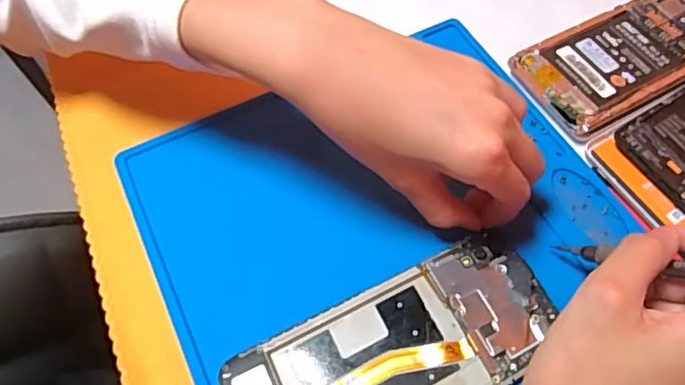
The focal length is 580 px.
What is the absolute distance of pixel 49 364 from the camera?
0.547 metres

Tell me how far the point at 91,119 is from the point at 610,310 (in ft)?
1.007

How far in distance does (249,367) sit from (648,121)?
24.8 centimetres

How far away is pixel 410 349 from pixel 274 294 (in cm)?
7.2

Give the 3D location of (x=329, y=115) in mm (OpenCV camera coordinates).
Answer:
(-4, -33, 248)

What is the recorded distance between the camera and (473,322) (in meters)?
0.271

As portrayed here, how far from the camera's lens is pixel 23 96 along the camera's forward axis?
1.385 metres

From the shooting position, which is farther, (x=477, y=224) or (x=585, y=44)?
(x=585, y=44)

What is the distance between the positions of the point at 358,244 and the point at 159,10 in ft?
0.472

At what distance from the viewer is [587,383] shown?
20.0 cm

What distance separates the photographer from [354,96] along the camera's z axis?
0.243m

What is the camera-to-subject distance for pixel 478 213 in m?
0.292

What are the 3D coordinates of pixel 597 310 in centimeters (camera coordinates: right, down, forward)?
(9.3, 4.3, 20.5)

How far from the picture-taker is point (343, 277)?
29.6 cm

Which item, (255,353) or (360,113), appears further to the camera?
(255,353)

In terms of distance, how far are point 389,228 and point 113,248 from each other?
0.465 feet

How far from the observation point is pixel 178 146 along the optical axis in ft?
1.161

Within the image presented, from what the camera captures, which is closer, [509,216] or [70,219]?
[509,216]

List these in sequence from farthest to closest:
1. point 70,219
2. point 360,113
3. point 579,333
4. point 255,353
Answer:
point 70,219 → point 255,353 → point 360,113 → point 579,333

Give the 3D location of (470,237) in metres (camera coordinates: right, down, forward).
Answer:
(0.067, 0.023, 0.296)

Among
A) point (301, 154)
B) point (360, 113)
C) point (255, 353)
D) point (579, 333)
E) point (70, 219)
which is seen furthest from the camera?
point (70, 219)

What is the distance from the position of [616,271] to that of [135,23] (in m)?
0.233

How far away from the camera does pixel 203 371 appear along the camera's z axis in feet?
0.917
